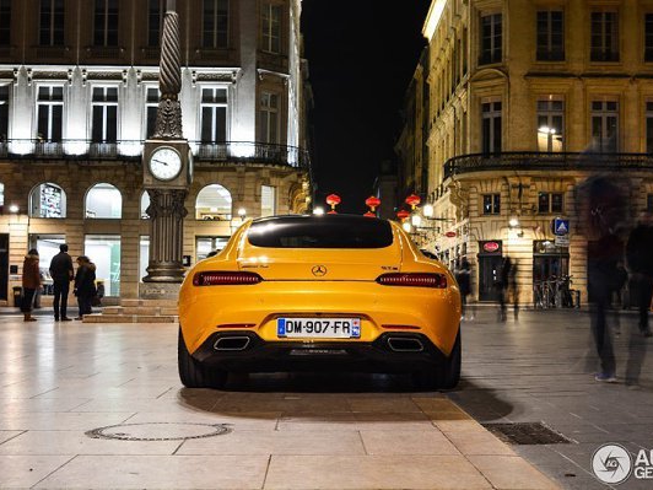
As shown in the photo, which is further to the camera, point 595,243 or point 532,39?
point 532,39

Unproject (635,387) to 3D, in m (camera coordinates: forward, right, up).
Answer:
(8.35, 2.62, -1.21)

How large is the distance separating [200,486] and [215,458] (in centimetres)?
65

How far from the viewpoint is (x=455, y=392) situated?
26.6 feet

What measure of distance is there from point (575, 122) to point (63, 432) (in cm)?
4509

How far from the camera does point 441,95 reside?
62.0 m

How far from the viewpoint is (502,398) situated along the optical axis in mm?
7688

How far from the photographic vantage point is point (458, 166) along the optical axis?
49.3 meters

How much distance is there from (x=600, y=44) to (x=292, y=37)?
54.2 feet

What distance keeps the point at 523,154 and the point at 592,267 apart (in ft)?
129

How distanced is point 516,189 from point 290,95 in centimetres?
1341

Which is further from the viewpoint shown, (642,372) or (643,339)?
(643,339)

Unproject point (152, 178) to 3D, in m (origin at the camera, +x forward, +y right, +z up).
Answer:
(25.40, -4.49, 1.71)

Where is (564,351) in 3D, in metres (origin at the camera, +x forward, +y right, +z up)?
(13.29, 3.22, -1.45)

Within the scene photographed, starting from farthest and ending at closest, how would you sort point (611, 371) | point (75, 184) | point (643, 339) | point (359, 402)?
point (75, 184) → point (643, 339) → point (611, 371) → point (359, 402)

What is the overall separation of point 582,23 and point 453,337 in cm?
4414

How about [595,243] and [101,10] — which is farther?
[101,10]

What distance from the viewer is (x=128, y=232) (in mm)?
46617

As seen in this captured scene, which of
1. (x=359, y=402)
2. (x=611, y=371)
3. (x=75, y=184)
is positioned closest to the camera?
(x=359, y=402)

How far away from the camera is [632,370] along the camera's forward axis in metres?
9.91

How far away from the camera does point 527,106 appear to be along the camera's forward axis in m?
48.1

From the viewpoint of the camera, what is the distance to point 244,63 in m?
47.5

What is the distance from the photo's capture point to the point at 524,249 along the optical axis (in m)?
46.7
